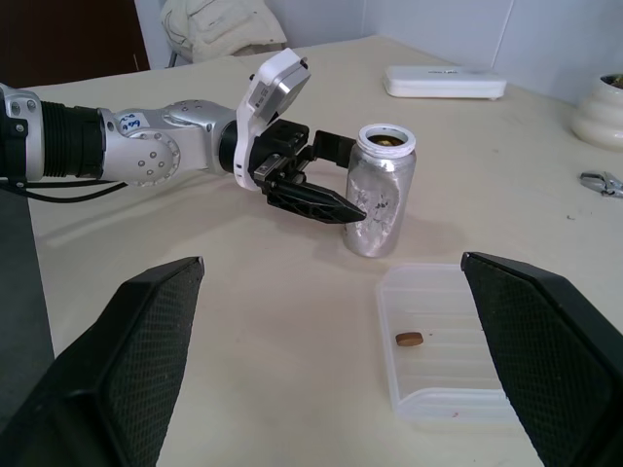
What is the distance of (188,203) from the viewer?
401 millimetres

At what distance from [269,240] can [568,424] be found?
0.31 m

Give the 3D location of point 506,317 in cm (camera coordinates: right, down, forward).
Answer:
(4.2, 1.9, 8.2)

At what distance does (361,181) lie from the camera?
1.011 feet

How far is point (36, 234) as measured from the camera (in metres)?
0.36

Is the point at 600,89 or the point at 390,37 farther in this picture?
the point at 390,37

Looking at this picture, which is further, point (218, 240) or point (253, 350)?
point (218, 240)

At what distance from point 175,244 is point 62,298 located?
0.10 meters

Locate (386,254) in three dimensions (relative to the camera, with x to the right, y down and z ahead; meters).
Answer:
(0.072, 0.023, 0.352)

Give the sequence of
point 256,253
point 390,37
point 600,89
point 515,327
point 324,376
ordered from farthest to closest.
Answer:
point 390,37 > point 600,89 > point 256,253 > point 324,376 > point 515,327

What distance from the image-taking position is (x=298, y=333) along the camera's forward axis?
0.931 ft

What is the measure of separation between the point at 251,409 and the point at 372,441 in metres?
0.07

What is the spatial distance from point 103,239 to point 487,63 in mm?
785

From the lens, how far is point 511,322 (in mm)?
80

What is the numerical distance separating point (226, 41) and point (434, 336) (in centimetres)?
119.6

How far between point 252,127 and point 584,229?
345 mm

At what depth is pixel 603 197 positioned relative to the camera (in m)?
0.44

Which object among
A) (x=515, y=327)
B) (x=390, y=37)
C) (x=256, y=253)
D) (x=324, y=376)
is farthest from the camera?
(x=390, y=37)

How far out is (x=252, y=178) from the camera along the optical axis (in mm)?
335

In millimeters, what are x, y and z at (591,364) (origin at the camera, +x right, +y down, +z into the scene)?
(43, 21, 59)

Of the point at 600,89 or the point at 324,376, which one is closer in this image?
the point at 324,376

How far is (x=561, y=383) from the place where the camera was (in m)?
0.07

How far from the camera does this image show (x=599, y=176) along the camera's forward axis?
462 millimetres
